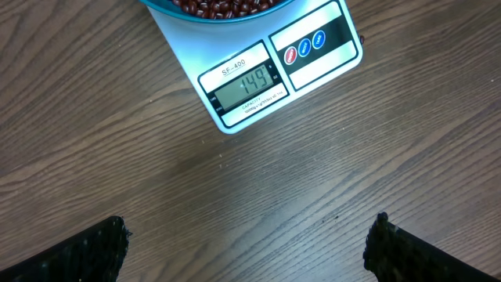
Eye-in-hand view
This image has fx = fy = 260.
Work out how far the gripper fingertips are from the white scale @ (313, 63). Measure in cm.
18.4 centimeters
